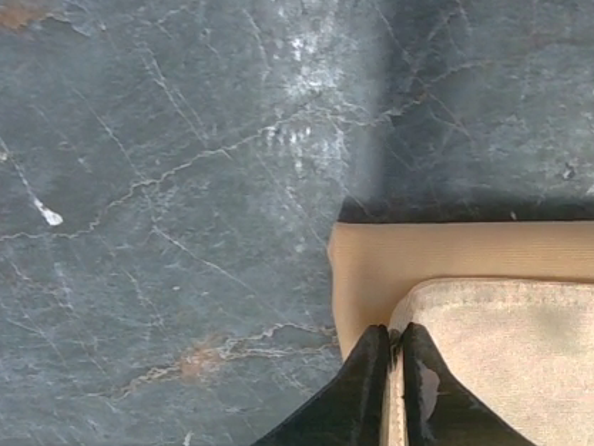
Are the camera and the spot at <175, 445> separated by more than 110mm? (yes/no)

Yes

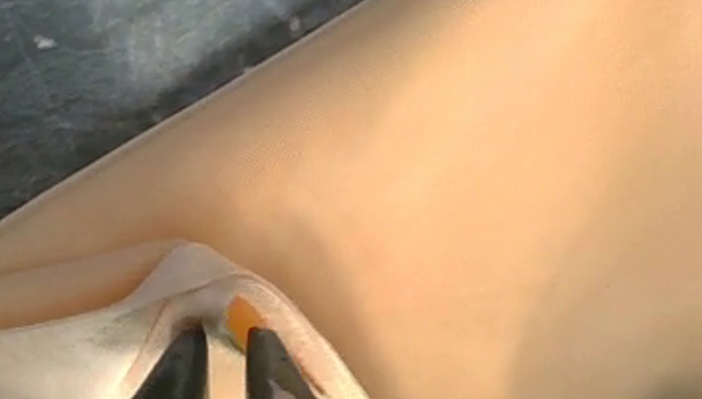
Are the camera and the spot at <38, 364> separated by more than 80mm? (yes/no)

Yes

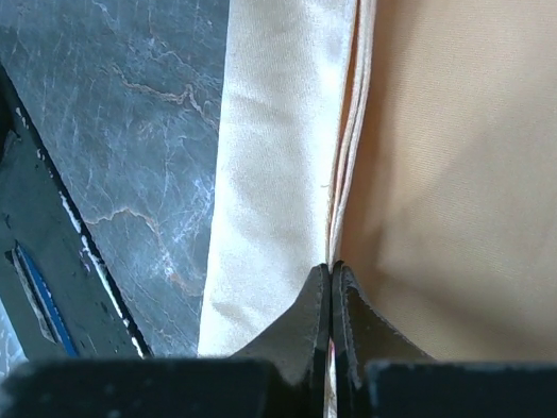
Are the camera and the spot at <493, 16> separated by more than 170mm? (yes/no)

No

